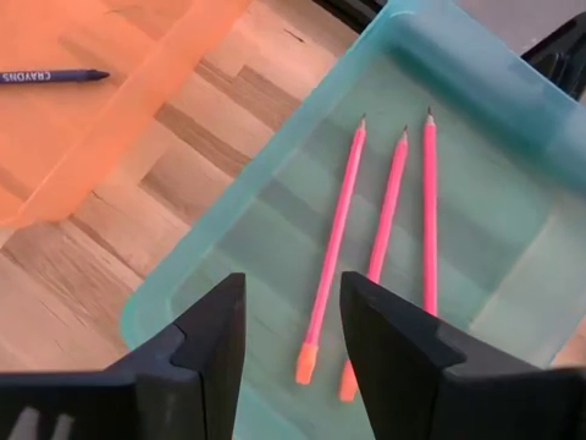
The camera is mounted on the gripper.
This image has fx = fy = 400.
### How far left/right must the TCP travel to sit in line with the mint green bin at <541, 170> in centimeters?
right 18.7 cm

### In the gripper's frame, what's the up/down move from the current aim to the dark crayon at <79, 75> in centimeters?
up 5.4 cm

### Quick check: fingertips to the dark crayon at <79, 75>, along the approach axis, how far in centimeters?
19.4 cm

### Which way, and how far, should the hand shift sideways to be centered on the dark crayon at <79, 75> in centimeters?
left 13.7 cm

